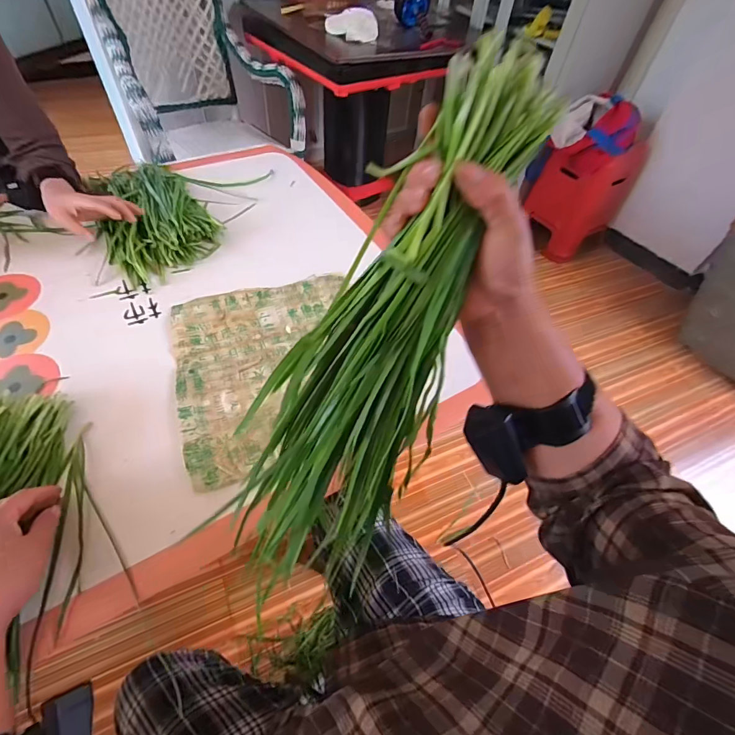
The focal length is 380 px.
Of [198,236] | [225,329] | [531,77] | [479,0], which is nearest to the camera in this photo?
[531,77]

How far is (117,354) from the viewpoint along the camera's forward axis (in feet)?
1.67

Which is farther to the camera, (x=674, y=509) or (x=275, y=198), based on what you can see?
(x=275, y=198)

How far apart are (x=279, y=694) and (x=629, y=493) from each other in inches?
19.67

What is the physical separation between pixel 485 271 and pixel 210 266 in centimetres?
50.9

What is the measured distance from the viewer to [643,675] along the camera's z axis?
0.608 ft

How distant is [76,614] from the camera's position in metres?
0.34

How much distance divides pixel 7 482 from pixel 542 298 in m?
0.52

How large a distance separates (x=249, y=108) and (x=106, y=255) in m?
1.66

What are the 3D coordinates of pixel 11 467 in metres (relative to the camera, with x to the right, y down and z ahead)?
(-0.356, 0.100, 0.382)

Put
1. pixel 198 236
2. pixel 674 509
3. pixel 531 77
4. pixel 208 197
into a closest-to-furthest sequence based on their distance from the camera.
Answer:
pixel 531 77, pixel 674 509, pixel 198 236, pixel 208 197

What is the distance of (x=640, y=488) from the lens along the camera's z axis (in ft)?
0.90

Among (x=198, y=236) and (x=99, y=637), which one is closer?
(x=99, y=637)

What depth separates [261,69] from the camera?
1.46 metres

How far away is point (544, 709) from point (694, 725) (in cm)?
6.4

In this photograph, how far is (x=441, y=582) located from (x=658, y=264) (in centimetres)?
194.9

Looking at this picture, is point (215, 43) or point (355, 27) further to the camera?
point (215, 43)

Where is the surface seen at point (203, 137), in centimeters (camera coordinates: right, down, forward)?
(-61.7, -86.4, 143.5)

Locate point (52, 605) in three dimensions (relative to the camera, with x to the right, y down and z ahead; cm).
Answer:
(-28.1, 21.2, 34.0)

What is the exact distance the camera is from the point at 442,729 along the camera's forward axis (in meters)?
0.22

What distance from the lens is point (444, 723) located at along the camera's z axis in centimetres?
22.0

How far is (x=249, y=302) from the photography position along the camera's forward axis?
57.0 centimetres

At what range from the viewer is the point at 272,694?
0.49 metres
